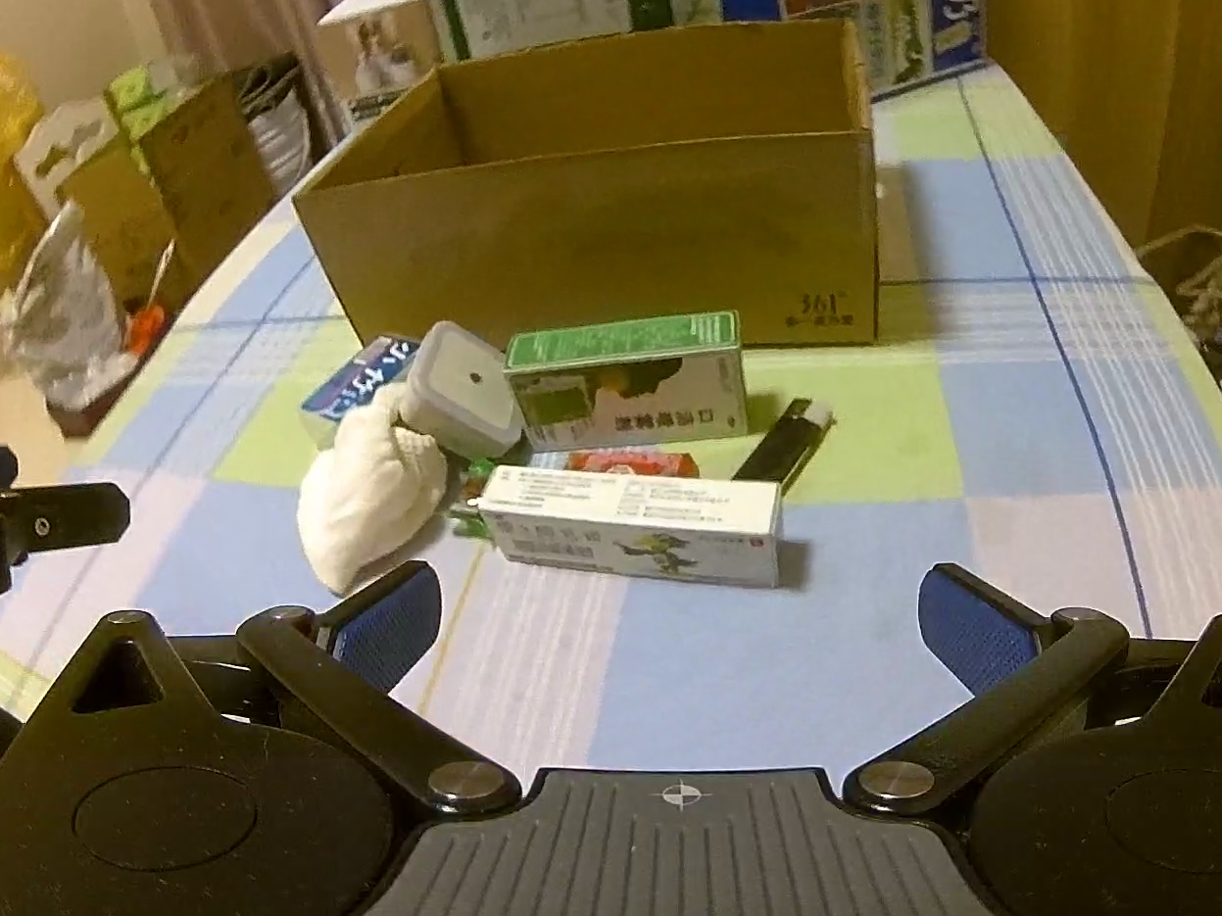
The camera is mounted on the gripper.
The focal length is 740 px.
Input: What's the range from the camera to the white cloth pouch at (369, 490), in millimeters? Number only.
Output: 324
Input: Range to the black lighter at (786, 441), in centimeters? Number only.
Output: 35
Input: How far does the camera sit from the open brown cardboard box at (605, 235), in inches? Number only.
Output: 15
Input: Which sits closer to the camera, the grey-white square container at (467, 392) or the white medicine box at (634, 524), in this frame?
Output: white medicine box
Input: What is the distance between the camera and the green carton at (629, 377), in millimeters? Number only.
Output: 351
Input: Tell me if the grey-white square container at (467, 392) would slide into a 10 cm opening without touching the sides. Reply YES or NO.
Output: YES.
